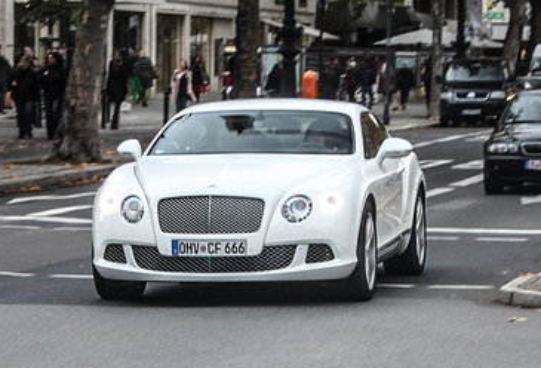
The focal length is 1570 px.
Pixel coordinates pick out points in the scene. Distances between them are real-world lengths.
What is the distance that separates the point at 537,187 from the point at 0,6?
29.7 meters

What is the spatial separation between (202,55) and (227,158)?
5328cm

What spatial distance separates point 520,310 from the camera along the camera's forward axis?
10539 mm

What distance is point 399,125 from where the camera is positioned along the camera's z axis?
144ft

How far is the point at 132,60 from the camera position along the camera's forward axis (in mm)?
47833

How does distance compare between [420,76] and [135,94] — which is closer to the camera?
[135,94]

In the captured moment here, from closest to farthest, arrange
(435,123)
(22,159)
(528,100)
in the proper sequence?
1. (528,100)
2. (22,159)
3. (435,123)

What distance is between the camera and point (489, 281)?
12.3 metres

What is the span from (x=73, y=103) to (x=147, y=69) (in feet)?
74.8

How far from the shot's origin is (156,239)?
10548mm

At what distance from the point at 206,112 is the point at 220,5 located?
53235 mm

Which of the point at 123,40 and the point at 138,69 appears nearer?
the point at 138,69

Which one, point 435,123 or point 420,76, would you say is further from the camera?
point 420,76

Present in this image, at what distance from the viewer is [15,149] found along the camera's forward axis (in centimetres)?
2972

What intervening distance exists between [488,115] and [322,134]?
33.4 m

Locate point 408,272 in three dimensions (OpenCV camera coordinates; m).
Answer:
(1.11, 0.71, 12.68)

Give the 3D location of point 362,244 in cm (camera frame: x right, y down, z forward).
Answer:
(63, 41, 1071)

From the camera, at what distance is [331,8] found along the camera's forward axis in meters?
55.1

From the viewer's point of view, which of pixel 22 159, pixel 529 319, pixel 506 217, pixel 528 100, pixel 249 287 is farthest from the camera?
pixel 22 159

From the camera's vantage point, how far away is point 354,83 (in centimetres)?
5051

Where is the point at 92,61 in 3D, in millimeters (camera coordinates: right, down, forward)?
(-2929, -2013, 25836)

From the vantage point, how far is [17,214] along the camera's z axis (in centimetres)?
1859

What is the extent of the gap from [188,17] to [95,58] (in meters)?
36.2
